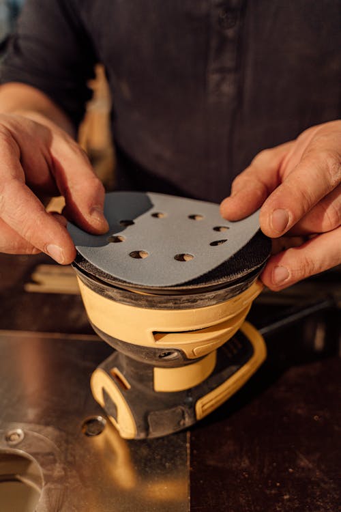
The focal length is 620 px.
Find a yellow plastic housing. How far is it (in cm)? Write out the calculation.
Position in the image: (170, 321)
Endpoints: (89, 319), (242, 323)
Size in the image = √((242 - 89)² + (323 - 319)²) = 153 px
Physical size ≈ 9.5 cm
Distance from the camera = focal length × physical size / size in the image = 620 × 9.5 / 153 = 38.5 cm
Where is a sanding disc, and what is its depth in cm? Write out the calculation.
Position in the image: (167, 241)
Endpoints: (71, 237), (268, 242)
Size in the image = √((268 - 71)² + (242 - 237)²) = 197 px
Physical size ≈ 13.0 cm
Distance from the camera = focal length × physical size / size in the image = 620 × 13.0 / 197 = 40.9 cm
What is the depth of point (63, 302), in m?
0.593
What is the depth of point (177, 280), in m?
0.360
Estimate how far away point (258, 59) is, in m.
0.594
